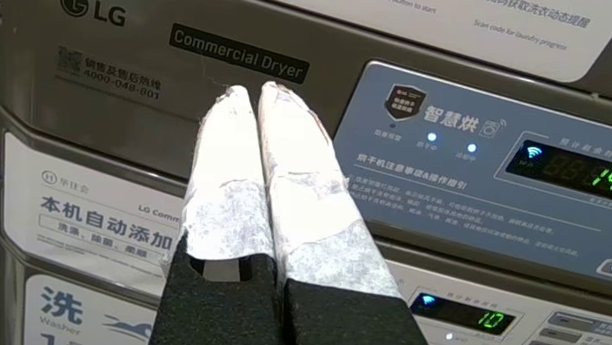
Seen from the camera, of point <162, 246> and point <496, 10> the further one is point <162, 246>.
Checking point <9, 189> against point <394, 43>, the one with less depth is point <394, 43>.
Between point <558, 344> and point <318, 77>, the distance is 0.278 metres.
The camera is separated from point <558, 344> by 0.448 metres.
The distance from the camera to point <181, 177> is 0.361 metres.
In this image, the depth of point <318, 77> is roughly 0.311 metres.
